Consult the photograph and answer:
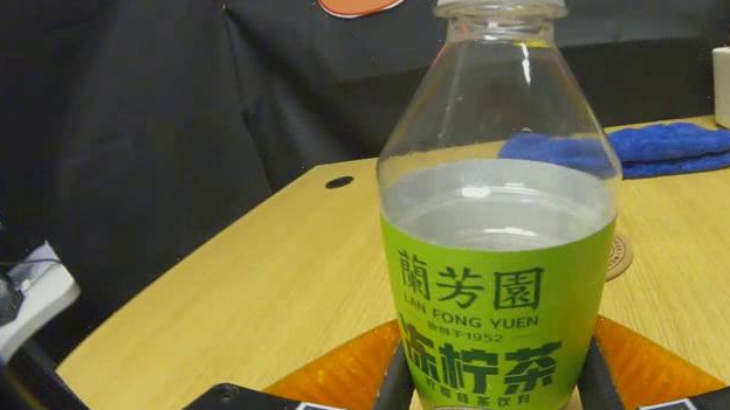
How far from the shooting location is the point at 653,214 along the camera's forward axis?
0.272 metres

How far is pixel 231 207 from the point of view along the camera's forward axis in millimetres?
824

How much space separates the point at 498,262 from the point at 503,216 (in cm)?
1.1

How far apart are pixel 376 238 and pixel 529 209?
335mm

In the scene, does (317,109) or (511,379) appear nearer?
(511,379)

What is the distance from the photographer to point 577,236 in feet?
0.235

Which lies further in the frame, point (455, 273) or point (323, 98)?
point (323, 98)

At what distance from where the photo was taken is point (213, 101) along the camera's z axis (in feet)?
2.556

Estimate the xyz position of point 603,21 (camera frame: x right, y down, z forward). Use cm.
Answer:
(36.3, -34.1, 44.2)

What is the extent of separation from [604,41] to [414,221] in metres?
0.600

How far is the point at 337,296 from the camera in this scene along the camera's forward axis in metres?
0.319

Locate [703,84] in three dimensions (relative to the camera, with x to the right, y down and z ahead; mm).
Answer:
(566, -233, 411)

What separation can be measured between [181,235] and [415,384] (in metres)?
0.768

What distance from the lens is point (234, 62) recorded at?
80.1cm

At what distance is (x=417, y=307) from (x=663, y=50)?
64.7 centimetres

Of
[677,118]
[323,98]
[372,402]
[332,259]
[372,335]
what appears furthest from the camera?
[323,98]

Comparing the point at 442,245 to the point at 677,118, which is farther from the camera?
the point at 677,118

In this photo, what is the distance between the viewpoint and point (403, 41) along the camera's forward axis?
623 millimetres

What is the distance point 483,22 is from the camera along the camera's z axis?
3.05 inches

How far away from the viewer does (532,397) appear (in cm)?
9.1

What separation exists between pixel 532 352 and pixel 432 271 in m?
0.037

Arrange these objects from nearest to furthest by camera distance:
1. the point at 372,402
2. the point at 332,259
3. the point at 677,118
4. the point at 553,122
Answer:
the point at 553,122
the point at 372,402
the point at 332,259
the point at 677,118

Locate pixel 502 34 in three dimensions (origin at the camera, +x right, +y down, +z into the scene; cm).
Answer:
(3.1, -4.7, 7.7)
